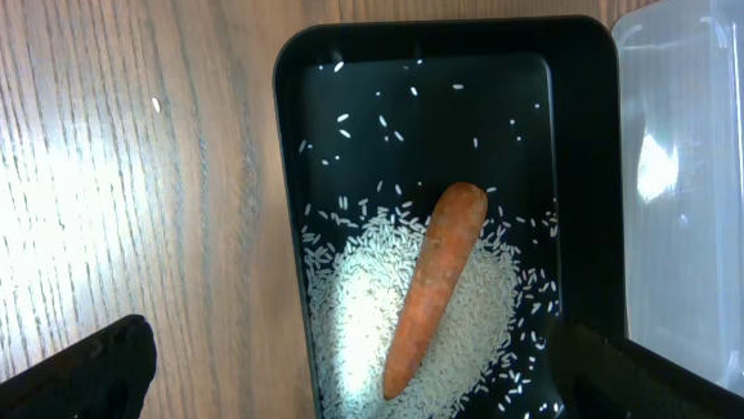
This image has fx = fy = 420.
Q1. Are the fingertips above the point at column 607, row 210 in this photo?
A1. no

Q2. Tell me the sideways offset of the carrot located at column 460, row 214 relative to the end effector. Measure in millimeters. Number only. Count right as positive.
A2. 61

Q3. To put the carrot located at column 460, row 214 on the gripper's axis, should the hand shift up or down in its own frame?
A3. down

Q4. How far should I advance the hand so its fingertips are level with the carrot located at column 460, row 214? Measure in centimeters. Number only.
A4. 12

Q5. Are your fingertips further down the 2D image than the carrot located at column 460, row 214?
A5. yes

